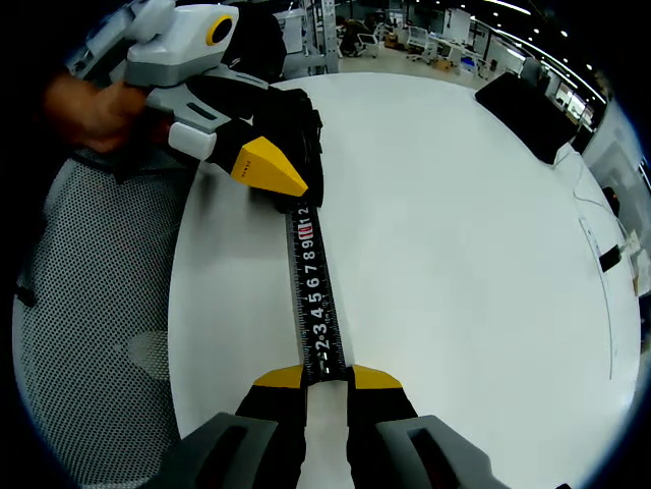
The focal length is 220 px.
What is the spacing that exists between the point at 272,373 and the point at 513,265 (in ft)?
0.71

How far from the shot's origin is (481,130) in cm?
23.6

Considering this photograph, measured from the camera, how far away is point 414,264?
6.08 inches

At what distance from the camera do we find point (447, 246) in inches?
6.27

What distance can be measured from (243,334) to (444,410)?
156mm

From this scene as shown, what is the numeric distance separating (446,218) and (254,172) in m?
0.16

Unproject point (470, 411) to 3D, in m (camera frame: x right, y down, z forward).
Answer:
(0.107, 0.115, 0.104)

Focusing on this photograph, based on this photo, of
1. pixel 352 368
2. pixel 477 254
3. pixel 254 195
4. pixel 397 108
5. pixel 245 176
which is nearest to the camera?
pixel 352 368

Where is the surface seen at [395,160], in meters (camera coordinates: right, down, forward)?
(0.070, -0.102, 0.201)

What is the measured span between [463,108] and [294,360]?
46.1 cm

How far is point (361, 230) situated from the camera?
6.63 inches

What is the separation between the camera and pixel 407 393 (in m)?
0.12

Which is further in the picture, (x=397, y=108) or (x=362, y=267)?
(x=397, y=108)

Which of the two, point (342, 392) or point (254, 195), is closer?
point (342, 392)

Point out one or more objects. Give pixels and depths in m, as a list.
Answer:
- blade (310, 286): 0.123 m

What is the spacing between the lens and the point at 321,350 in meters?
0.11

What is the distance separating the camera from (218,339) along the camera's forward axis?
0.454 feet

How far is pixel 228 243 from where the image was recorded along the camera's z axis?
17.1cm
